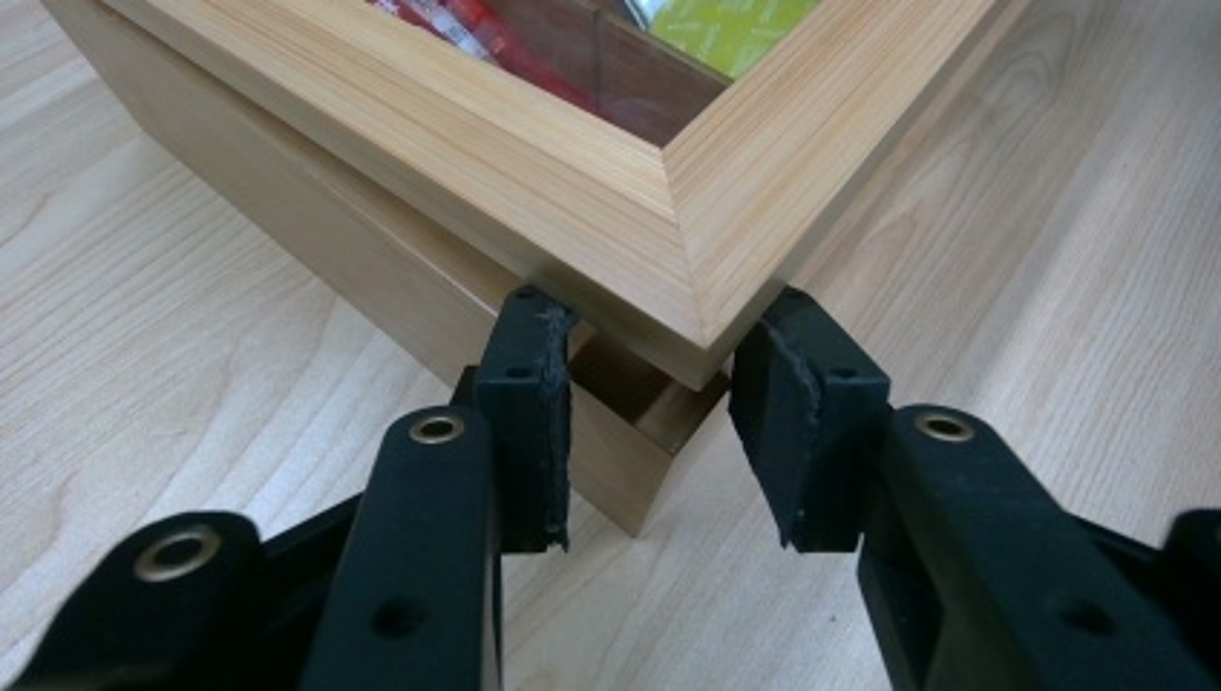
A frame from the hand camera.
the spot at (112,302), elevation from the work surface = 0 millimeters
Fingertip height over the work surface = 74 millimeters
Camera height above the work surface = 173 millimeters
